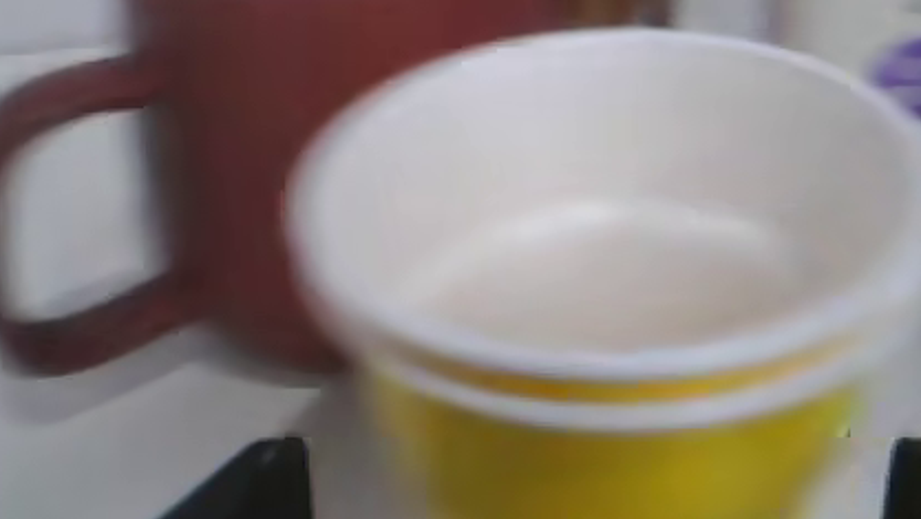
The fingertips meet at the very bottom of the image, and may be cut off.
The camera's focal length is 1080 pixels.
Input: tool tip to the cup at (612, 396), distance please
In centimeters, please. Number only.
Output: 2.5
